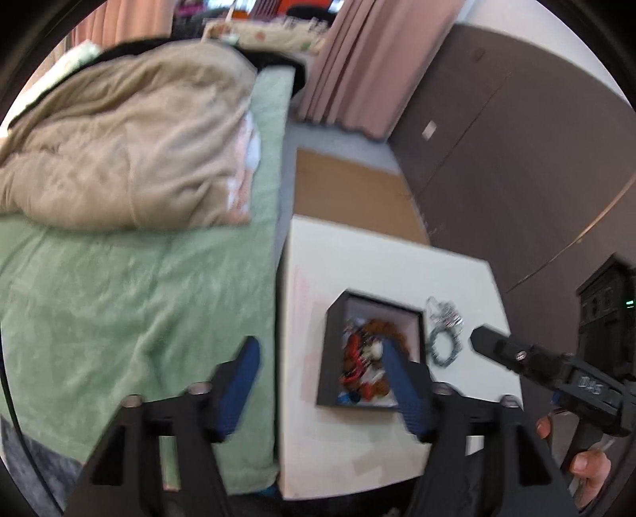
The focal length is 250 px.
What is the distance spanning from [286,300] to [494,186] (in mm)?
970

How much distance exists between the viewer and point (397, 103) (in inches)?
49.95

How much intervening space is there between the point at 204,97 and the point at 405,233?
3.384 feet

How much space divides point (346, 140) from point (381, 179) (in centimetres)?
42.9

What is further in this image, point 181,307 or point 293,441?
point 181,307

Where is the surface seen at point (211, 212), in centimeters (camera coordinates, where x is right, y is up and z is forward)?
(-14.6, 8.6, 29.9)

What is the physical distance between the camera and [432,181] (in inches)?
45.50

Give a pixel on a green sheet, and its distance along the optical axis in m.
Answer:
(139,286), 0.234 m

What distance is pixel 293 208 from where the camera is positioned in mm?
1005

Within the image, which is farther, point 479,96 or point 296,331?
point 479,96

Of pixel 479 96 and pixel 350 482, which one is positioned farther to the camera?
pixel 479 96

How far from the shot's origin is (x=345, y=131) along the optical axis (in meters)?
1.564

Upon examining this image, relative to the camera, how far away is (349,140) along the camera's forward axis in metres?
1.492

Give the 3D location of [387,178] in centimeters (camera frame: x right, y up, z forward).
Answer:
(41.1, 59.5, 136.3)

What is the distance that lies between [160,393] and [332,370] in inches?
7.10

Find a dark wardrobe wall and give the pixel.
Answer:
[516, 159]

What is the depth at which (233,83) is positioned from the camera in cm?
41.0

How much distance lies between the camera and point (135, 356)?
191 millimetres

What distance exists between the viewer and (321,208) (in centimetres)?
105.3
